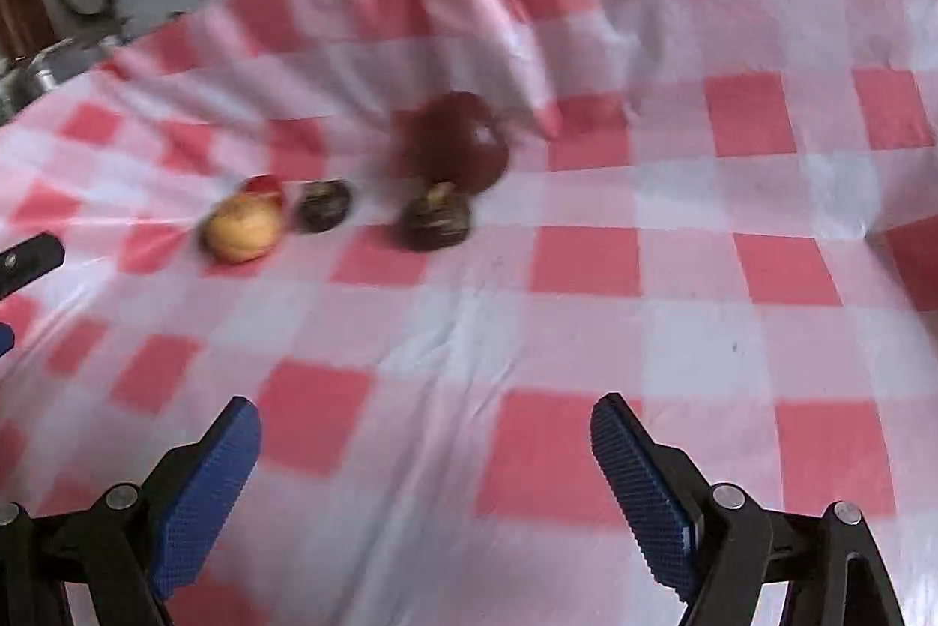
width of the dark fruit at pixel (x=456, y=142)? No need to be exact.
roughly 0.06 meters
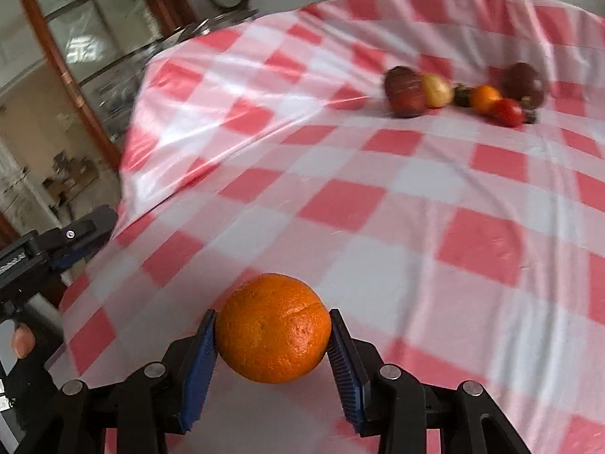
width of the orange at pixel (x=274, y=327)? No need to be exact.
roughly 0.04 meters
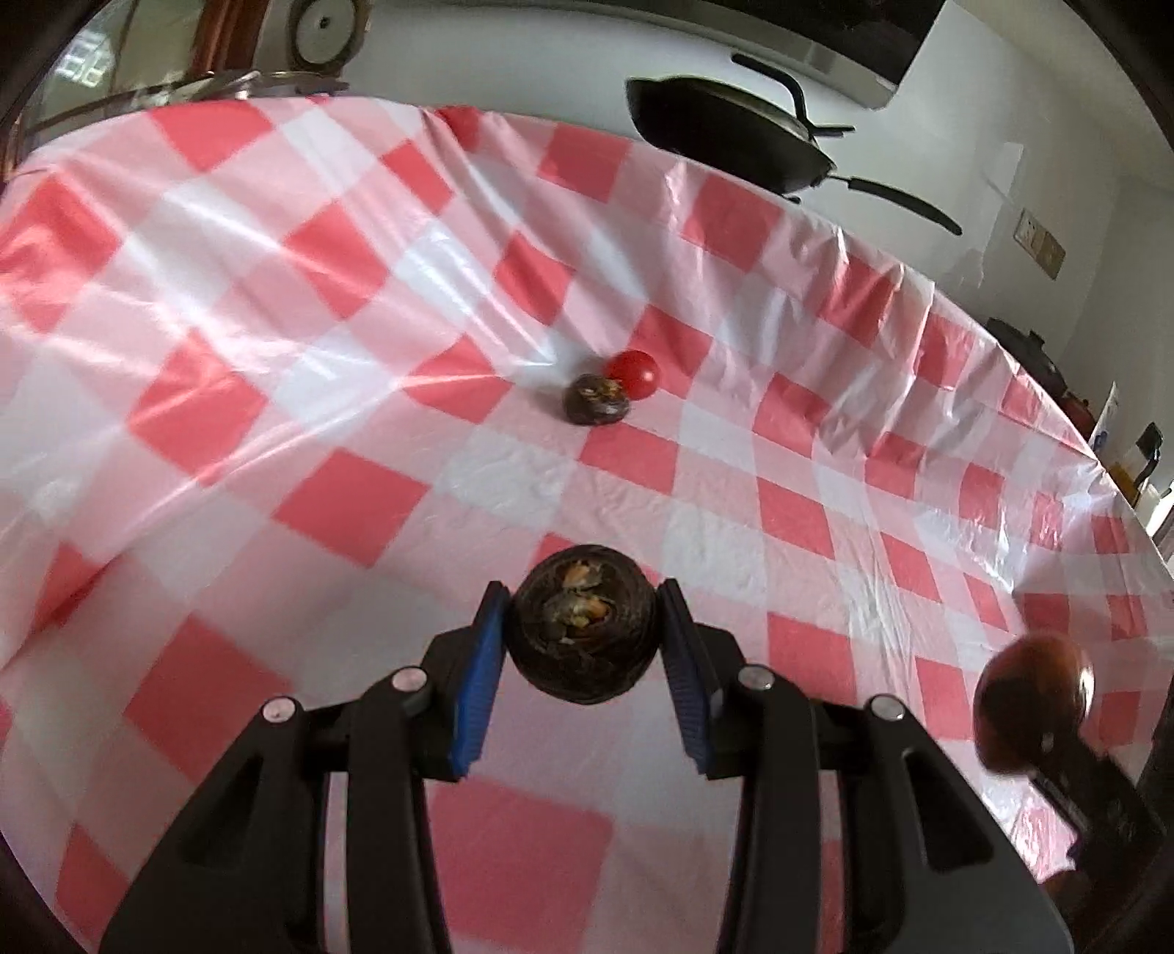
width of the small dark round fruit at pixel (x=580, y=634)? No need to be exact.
roughly 0.04 meters
